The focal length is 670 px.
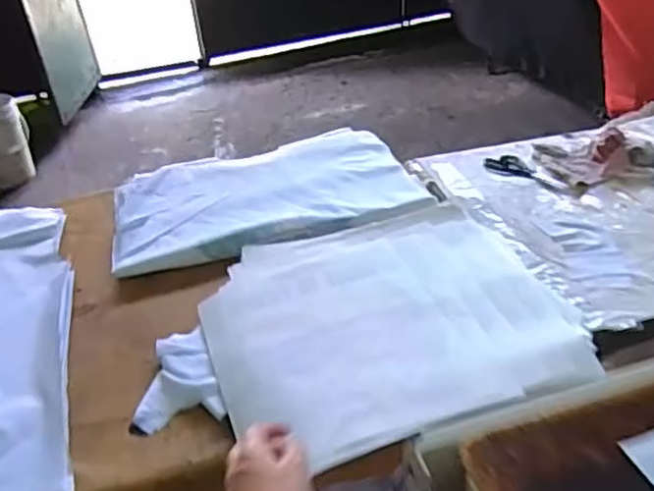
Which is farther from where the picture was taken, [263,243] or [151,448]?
[263,243]

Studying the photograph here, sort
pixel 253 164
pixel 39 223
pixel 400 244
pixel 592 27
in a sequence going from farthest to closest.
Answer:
pixel 592 27 → pixel 253 164 → pixel 39 223 → pixel 400 244

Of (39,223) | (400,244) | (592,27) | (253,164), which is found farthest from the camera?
(592,27)

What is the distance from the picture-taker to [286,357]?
856mm

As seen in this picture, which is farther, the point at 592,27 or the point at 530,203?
the point at 592,27

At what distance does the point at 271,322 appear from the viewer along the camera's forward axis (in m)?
0.913

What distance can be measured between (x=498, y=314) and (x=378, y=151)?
574 millimetres

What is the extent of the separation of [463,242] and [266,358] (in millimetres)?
350

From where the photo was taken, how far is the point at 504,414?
636mm

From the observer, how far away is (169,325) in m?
1.020

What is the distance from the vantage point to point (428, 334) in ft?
2.827

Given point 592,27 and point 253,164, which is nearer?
point 253,164

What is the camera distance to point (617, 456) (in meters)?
0.560

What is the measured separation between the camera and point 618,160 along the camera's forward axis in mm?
1343

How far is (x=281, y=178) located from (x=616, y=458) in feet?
2.834

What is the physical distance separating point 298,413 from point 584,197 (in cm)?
78.5

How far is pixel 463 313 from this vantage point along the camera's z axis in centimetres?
88.1

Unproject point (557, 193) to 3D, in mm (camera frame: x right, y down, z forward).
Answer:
(446, -100, 1303)

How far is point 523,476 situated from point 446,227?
1.775 feet

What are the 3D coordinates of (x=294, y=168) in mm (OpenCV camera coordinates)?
(-65, -151, 1320)

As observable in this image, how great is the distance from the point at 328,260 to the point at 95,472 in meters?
0.429

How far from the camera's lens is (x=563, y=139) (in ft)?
4.865

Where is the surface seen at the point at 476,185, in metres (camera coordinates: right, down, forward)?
(0.299, -0.120, 1.341)
